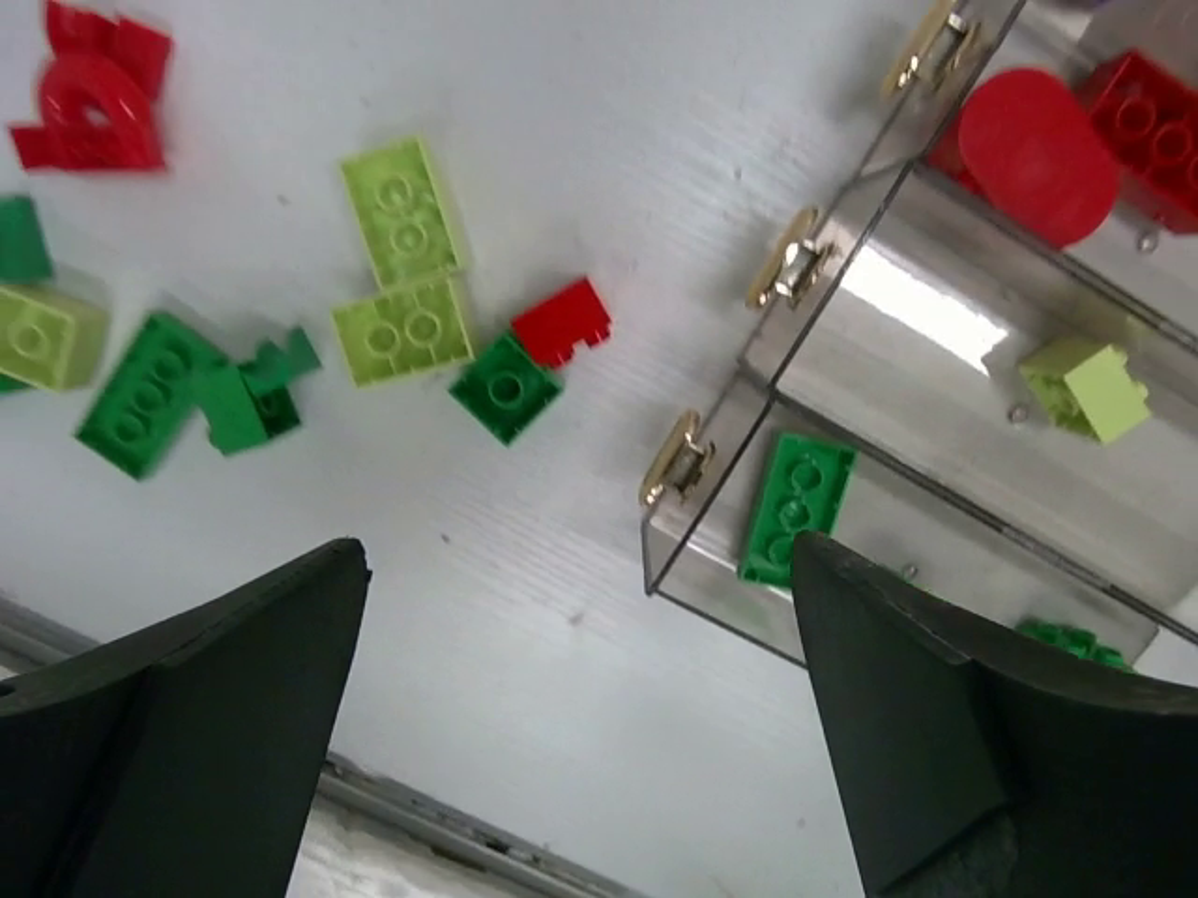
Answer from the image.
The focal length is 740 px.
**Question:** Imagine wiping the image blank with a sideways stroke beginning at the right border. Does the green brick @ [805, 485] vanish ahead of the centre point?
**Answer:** yes

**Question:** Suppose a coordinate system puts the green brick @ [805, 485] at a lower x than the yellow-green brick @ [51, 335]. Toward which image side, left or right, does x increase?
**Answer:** left

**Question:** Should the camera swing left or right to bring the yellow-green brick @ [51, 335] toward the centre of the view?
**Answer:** left

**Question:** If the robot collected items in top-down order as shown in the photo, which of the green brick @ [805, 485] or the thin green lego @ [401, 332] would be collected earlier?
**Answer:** the thin green lego

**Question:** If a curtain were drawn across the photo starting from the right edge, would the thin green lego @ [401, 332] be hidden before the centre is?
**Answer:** no

